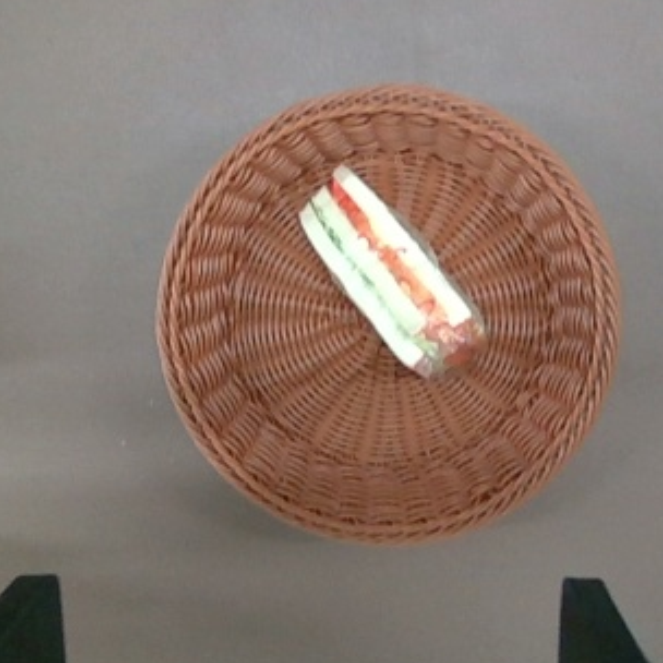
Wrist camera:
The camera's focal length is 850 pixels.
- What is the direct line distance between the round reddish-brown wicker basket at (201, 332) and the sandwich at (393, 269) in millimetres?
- 150 mm
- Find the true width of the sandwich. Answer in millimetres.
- 53 mm
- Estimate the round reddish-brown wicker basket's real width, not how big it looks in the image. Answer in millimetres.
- 289 mm
